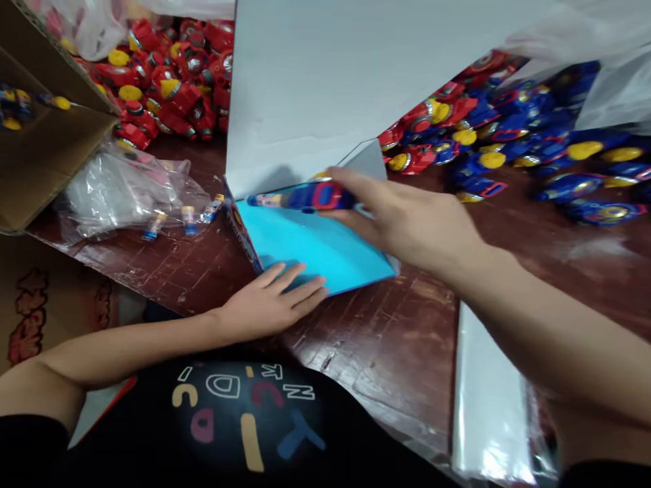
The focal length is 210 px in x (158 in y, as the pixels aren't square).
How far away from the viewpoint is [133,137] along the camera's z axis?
273 mm

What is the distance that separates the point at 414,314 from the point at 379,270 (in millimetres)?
153

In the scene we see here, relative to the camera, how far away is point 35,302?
0.315 m

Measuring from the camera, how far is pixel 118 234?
26.5 cm

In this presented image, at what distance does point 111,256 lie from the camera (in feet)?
0.841

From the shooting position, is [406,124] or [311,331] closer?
[311,331]

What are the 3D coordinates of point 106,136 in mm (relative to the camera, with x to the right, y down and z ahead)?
(-347, -245, 247)

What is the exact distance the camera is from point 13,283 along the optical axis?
0.264m

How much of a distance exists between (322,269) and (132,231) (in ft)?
1.090

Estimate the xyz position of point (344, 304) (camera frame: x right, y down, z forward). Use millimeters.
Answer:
(28, 139, 417)

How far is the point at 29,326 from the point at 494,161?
113.6 centimetres

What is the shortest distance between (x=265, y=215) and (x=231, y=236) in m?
0.081

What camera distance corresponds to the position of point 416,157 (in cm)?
48.5

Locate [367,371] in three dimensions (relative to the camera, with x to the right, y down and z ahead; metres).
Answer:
(0.061, 0.276, 0.407)

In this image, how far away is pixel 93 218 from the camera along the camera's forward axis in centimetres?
22.3

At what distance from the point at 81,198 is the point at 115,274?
0.584 ft

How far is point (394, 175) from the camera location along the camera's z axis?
0.531 m

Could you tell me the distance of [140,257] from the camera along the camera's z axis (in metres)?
0.280

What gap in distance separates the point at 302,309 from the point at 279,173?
24.5 cm
